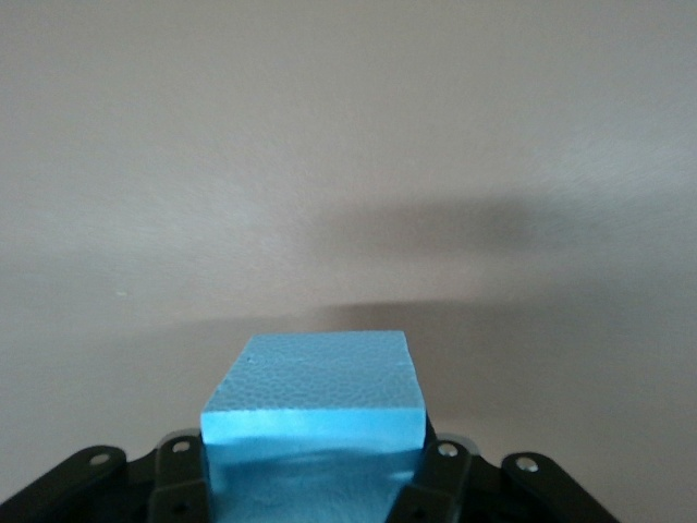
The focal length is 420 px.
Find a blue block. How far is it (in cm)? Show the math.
Location: (313, 424)
Opposite edges: (202, 427), (424, 427)
Size in pixels = 424 - 202 = 222 px
Physical size ≈ 6.2 cm
Depth = focal length · physical size / size in pixels = 420 · 6.2 / 222 = 11.7 cm
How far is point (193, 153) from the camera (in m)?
0.228
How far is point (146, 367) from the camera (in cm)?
23.8
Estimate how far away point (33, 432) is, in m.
0.243
